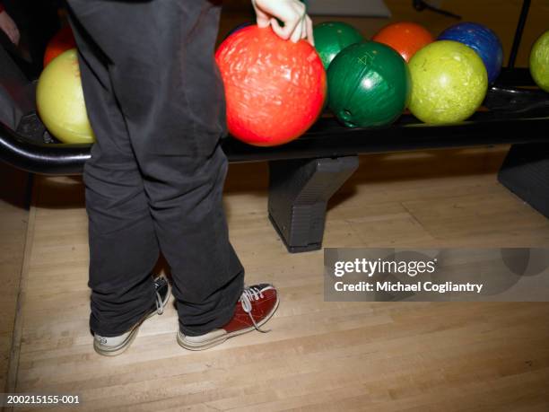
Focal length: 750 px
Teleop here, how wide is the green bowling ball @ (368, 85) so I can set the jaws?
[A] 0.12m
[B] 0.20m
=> [B]
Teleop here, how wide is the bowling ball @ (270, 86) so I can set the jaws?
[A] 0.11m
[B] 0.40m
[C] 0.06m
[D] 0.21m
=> [D]
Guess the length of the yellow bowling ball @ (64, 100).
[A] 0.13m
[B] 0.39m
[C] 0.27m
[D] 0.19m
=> [D]
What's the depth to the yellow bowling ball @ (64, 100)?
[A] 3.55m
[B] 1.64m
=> [B]
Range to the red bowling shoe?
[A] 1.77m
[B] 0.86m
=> [A]
